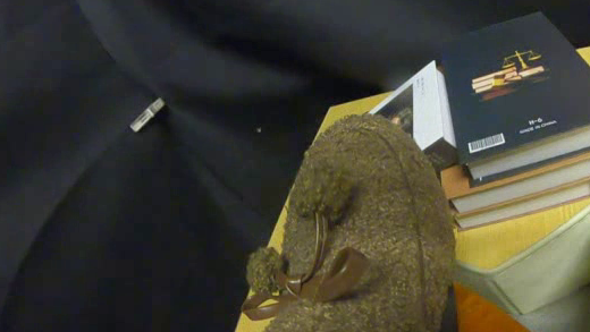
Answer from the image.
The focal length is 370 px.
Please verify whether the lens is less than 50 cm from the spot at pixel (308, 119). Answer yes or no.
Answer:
No.
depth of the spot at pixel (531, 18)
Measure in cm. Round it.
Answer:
About 41 cm.
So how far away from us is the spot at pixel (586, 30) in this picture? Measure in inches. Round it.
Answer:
About 20 in.
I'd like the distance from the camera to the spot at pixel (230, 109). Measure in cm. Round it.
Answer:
About 90 cm.
